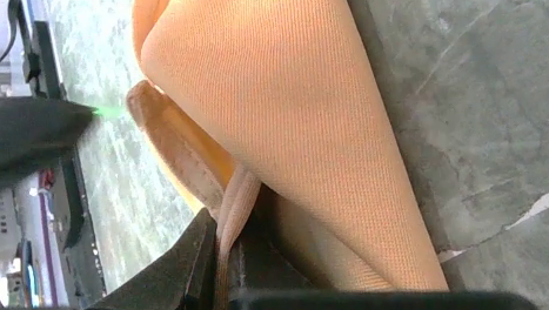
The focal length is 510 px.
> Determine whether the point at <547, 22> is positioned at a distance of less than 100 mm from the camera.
yep
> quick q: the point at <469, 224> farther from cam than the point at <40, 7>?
nope
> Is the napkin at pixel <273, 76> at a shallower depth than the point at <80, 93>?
yep
